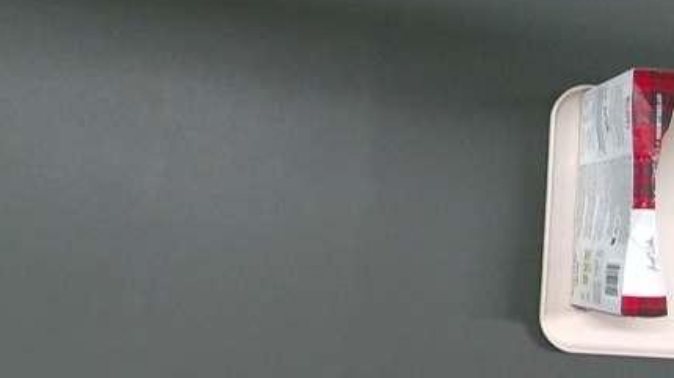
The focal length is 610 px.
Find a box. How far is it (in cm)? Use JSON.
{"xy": [624, 193], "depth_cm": 53.1}
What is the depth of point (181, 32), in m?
0.617
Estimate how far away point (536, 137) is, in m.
0.613
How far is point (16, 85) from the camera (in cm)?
62.0
